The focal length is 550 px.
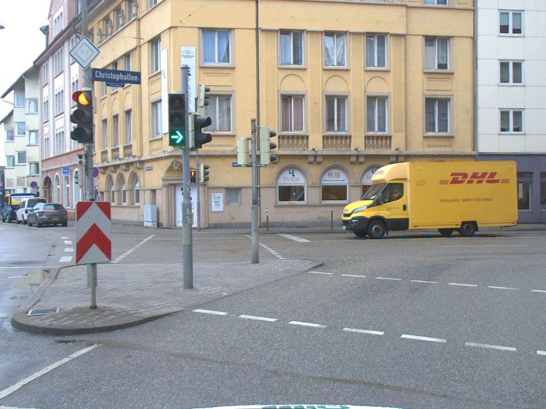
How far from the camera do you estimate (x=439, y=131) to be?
30068 mm

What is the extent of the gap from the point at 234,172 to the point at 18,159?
41.6 m

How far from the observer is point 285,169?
28971 mm

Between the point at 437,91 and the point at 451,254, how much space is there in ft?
55.7

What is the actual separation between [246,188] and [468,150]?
12377 millimetres

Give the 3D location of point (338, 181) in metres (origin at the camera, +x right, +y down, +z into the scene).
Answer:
(3.51, -1.18, 29.40)

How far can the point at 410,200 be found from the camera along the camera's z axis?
21.1 meters

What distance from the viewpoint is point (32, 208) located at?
127 ft

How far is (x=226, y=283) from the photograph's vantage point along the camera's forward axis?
9.76m

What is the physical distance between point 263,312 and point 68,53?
4.93m

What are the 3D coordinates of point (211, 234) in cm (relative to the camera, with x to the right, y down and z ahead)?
(-278, 129, 2495)

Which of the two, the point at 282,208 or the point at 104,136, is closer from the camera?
the point at 282,208

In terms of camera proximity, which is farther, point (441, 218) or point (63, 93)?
point (63, 93)

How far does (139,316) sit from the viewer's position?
7.03m

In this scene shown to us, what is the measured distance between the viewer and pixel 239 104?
28174mm

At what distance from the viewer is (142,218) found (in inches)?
1248

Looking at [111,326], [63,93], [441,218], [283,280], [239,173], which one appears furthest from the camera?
[63,93]

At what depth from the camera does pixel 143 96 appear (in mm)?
30993

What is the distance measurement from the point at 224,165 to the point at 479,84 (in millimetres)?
14661

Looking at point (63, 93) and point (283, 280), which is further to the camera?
point (63, 93)

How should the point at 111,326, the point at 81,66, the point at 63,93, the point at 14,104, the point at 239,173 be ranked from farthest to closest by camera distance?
the point at 14,104 → the point at 63,93 → the point at 239,173 → the point at 81,66 → the point at 111,326

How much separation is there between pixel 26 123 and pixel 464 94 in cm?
4294

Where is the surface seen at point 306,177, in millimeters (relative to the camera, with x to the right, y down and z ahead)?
(1771, -1372, 28966)
